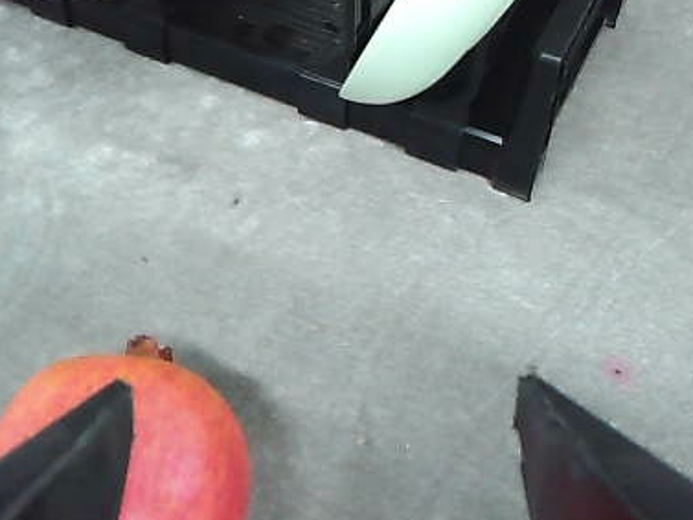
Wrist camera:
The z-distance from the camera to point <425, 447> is twenty-eight centimetres.
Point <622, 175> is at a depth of thirty-three centimetres.
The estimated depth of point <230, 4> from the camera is thirty-nine centimetres.
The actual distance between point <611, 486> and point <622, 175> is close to twenty-six centimetres.
